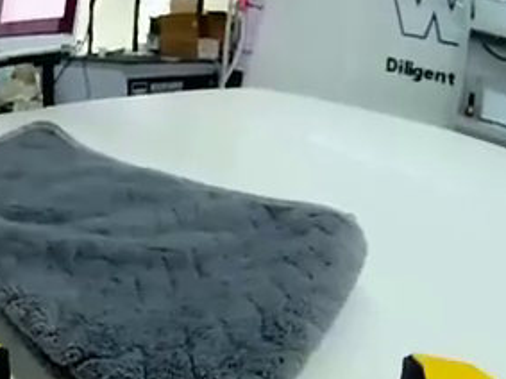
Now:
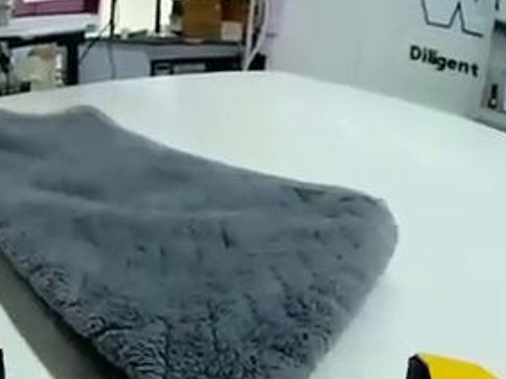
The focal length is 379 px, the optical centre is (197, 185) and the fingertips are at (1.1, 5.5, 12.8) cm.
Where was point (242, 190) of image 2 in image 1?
[211, 209]
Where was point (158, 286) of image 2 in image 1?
[134, 313]
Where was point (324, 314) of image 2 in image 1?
[300, 336]
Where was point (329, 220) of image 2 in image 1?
[299, 238]
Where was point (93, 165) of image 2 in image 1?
[66, 189]
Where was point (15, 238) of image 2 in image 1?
out of view
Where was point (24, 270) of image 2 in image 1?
[0, 300]
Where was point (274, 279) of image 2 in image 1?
[248, 302]
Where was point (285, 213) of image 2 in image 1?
[255, 232]
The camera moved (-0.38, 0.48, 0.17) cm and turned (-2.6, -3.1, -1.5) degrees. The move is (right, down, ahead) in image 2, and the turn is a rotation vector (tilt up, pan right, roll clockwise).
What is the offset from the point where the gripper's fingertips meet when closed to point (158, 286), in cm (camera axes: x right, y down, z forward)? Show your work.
In image 1: (134, 313)
Lens distortion: small
Without the rotation = (134, 313) rotated by (2.6, 3.1, 1.5) degrees = (153, 292)
Shift in y = 292 − 286 = 6 px, too small to triangulate
Depth ≈ 13.8 cm
Right of the camera = (x − centre x) × depth / focal length = (158 − 197) × 13.8 / 379 = -1.4 cm
Down from the camera = (y − centre y) × depth / focal length = (286 − 185) × 13.8 / 379 = 3.7 cm
Offset = (right, down, depth) − fingertips = (-1.4, 3.7, 13.8) − (1.1, 5.5, 12.8) = (-2.5, -1.8, 1.0) cm
Is that point where the fingertips would close? maybe
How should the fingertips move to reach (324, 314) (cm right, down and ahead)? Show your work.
In image 1: (300, 336)
Lens distortion: too large to triangulate
Depth ≈ 13.1 cm
Right of the camera ≈ 4.8 cm
Down from the camera ≈ 4.8 cm
Offset = (right, down, depth) − fingertips = (4.8, 4.8, 13.1) − (1.1, 5.5, 12.8) = (3.7, -0.7, 0.3) cm
Is that point where the fingertips would close? maybe
